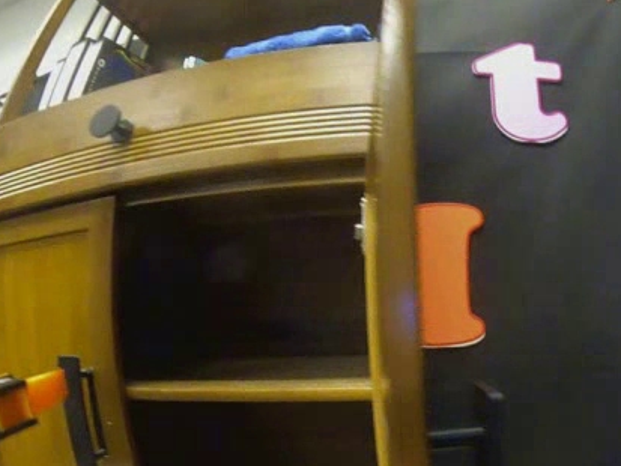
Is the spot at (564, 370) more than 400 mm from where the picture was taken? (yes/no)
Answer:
yes
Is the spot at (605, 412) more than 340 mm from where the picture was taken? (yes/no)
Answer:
yes
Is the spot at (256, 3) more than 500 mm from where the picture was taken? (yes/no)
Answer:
yes
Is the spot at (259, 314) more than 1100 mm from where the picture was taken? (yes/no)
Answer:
no
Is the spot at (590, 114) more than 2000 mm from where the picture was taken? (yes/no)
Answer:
no
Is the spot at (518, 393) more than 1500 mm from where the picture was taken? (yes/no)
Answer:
no
